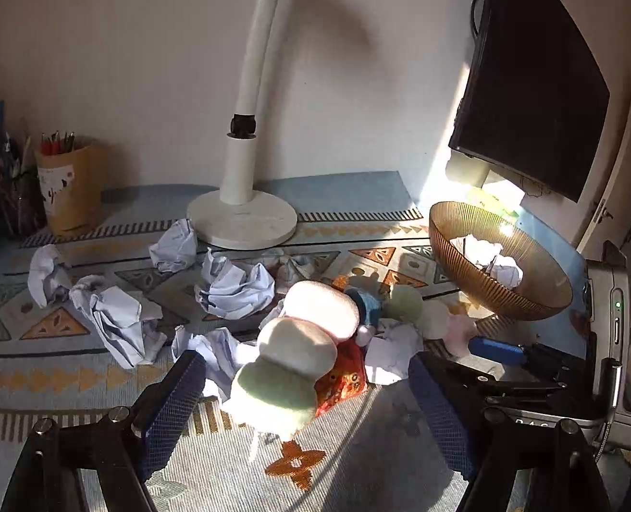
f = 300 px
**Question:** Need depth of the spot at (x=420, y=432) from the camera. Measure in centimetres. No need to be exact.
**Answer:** The camera is 20 centimetres from the spot at (x=420, y=432).

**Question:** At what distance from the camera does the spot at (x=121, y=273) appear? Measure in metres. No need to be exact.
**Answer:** 0.27 metres or so.

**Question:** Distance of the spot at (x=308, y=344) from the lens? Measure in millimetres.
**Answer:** It's roughly 170 millimetres from the lens.

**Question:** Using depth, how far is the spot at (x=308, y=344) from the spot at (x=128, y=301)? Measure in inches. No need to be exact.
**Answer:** 5 inches

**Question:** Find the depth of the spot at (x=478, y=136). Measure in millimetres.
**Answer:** Around 478 millimetres.

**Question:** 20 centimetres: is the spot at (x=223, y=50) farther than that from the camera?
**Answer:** yep

